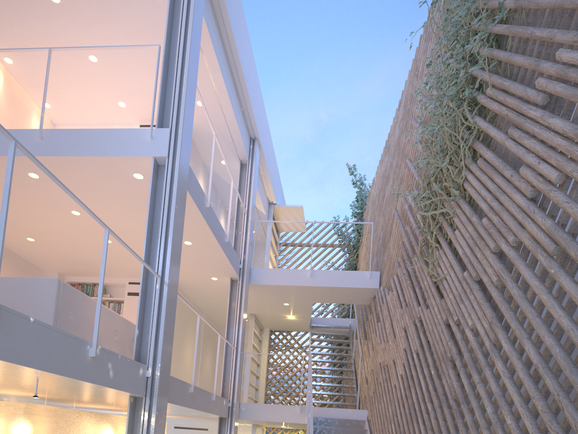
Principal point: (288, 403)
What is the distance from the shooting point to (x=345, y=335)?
597 cm

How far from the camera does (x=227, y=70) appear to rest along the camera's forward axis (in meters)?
3.59

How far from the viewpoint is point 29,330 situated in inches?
60.0

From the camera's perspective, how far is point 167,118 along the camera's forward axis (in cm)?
266

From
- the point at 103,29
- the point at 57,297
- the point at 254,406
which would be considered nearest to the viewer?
the point at 57,297

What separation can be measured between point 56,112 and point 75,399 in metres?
2.69

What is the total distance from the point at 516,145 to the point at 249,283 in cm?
316

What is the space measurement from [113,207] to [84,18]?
1215 mm

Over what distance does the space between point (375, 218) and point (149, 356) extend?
3565 mm

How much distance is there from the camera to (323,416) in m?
4.36

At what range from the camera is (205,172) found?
15.3 feet

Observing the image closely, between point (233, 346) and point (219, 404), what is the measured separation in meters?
0.61

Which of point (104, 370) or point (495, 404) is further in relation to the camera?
point (104, 370)

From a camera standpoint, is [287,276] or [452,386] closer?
[452,386]

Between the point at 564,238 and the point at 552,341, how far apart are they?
29 centimetres

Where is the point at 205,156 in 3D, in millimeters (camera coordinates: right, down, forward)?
(-811, -2390, 4496)

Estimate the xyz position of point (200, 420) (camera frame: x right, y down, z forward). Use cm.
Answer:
(-102, 19, 538)

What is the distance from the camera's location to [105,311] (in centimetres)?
265

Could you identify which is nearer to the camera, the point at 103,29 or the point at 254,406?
the point at 103,29

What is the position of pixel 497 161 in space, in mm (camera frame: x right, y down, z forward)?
(803, -936, 1793)

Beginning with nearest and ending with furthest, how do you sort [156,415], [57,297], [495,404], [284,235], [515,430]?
[515,430], [495,404], [57,297], [156,415], [284,235]

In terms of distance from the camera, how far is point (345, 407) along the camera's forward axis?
616 centimetres

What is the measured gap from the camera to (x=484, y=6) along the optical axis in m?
2.04
